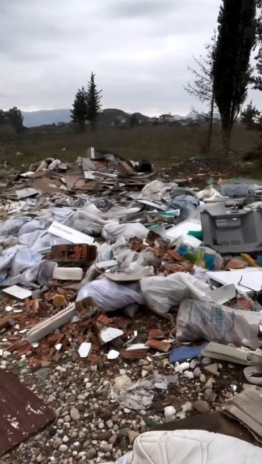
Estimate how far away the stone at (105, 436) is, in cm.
216.0
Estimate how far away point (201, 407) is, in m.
2.27
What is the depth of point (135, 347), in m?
2.88
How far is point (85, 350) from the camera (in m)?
2.90
